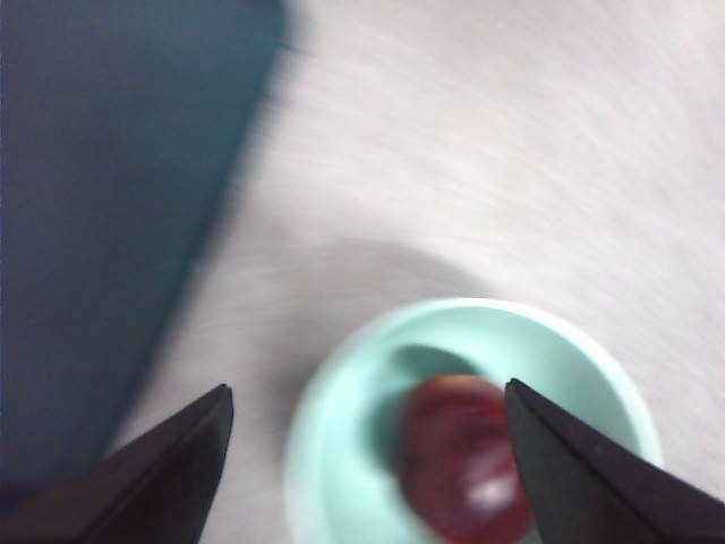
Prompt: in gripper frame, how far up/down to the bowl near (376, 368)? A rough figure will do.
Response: down: 5 cm

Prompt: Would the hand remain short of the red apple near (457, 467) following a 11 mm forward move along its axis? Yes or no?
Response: yes

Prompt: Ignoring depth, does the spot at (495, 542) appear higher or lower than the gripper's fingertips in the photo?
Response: lower

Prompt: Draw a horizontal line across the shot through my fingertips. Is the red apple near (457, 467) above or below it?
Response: below

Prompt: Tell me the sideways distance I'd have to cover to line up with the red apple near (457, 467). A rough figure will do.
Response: right: 3 cm

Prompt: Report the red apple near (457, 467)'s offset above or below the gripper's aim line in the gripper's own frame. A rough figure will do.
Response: down: 4 cm

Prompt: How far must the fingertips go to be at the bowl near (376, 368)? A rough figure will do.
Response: approximately 10 cm

